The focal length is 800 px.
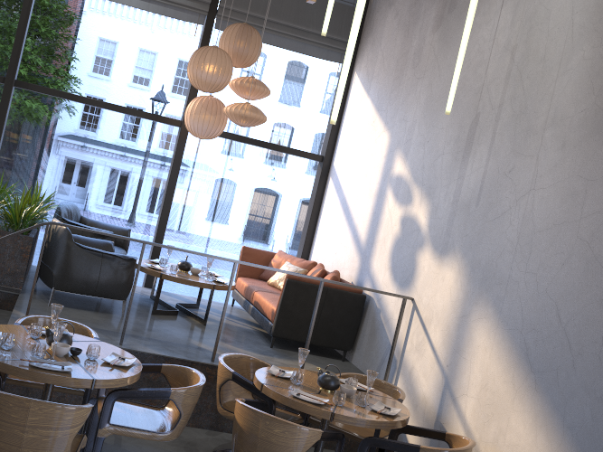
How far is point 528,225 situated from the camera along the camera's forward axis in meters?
5.57

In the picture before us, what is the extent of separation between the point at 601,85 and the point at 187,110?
15.0ft

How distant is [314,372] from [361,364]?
175cm

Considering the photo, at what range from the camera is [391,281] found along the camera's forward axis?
752 cm

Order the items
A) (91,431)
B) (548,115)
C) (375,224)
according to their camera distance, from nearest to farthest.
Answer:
(91,431) < (548,115) < (375,224)

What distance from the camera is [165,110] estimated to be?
85.9ft

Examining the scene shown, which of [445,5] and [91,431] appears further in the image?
[445,5]

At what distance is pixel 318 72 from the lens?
27.4 m

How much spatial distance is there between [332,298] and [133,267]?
1.92m

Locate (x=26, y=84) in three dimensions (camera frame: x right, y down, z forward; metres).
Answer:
(-3.14, -1.62, 8.94)

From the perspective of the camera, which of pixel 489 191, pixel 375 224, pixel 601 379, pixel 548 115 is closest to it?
pixel 601 379

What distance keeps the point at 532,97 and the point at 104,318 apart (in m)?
4.09

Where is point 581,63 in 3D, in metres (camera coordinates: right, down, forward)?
(1.84, -1.07, 5.37)

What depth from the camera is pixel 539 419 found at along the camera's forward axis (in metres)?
5.03

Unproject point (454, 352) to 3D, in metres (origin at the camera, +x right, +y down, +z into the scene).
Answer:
(1.14, 0.94, 6.16)

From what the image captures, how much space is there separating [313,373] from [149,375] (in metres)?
1.34

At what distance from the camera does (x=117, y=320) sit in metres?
7.26

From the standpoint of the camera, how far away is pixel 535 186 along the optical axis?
5586 mm

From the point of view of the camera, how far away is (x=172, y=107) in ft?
86.1

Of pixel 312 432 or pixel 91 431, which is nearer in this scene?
pixel 312 432

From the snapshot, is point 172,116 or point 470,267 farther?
point 172,116

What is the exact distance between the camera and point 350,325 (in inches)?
310

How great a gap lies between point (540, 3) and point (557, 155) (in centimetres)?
134
